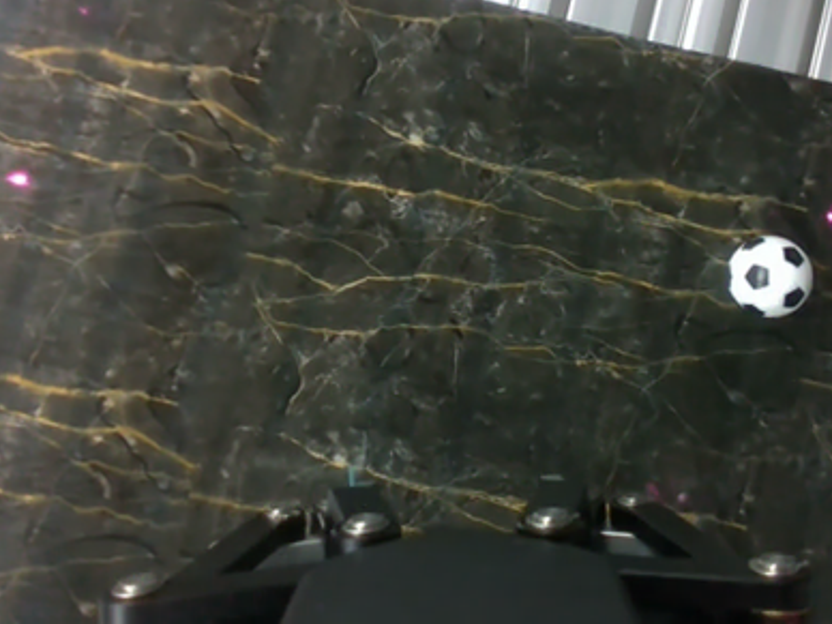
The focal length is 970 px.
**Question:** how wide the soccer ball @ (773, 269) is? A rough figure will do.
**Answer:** 3 centimeters

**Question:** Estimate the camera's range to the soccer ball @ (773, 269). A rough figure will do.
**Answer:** 41 centimeters

